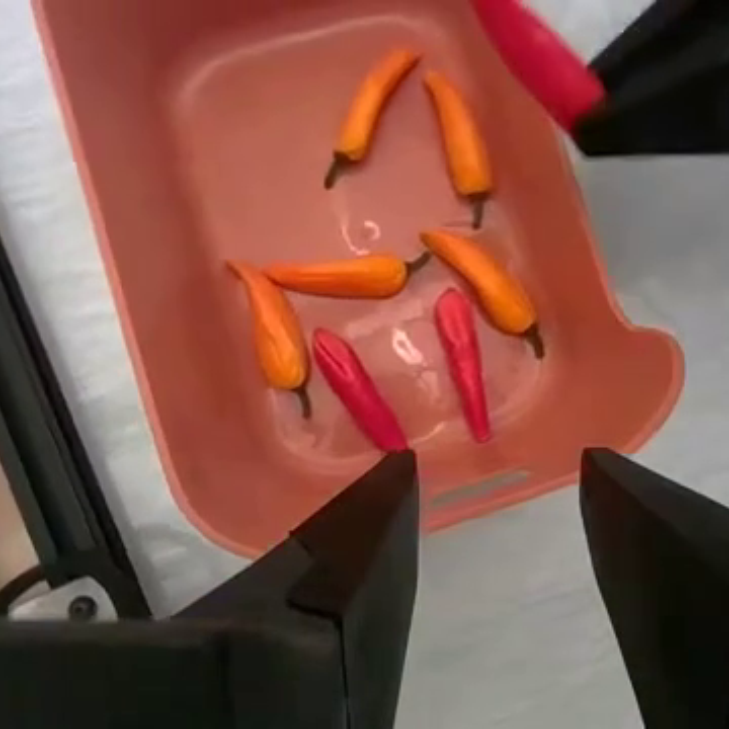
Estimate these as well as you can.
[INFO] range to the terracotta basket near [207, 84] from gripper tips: 220 mm
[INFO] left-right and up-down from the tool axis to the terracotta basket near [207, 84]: 100 mm to the left, then 74 mm up
